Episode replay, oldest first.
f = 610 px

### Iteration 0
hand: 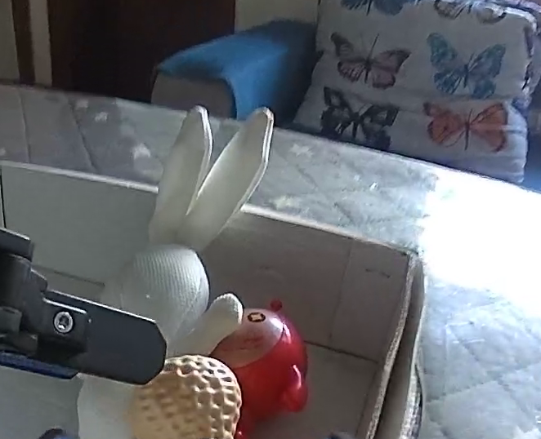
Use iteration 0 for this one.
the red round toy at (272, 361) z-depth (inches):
9.3

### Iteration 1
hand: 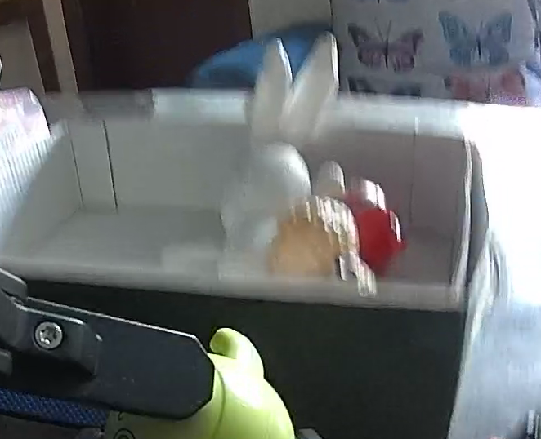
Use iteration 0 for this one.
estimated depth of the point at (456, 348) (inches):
13.0

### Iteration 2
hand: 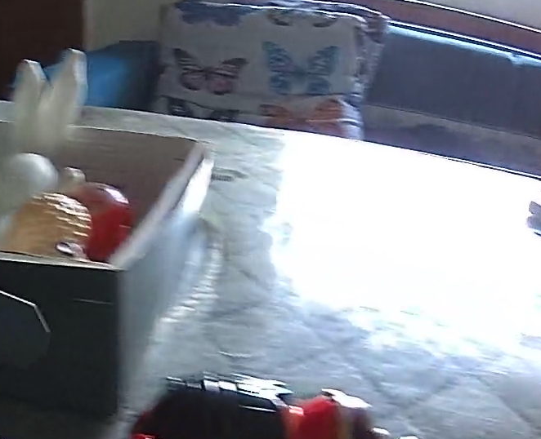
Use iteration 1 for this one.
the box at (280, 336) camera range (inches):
8.1
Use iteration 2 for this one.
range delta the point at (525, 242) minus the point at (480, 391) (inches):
7.4
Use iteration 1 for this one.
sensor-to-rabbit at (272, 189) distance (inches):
12.3
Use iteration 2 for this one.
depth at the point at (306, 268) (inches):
15.1
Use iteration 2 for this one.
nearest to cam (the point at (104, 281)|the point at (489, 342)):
point at (104, 281)
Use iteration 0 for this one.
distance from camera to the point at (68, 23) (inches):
94.1
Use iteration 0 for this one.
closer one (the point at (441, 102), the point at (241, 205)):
point at (241, 205)
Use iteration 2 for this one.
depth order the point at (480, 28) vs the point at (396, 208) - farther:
point at (480, 28)
